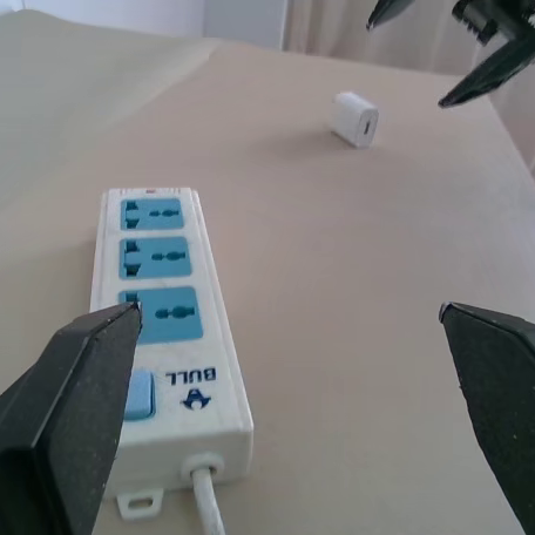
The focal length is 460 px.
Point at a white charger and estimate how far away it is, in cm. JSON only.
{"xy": [356, 117], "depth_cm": 41.7}
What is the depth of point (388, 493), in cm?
17.5
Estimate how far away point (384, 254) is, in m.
0.300
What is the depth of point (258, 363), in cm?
22.3
